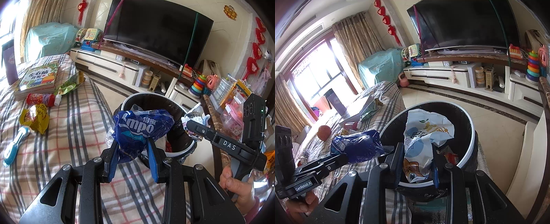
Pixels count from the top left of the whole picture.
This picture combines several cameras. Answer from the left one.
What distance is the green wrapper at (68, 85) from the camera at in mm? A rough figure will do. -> 257 millimeters.
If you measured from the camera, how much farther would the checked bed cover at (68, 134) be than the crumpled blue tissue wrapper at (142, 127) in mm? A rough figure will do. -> 63 millimeters.
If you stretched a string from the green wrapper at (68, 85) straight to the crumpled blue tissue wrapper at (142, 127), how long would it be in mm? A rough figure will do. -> 259 millimeters.
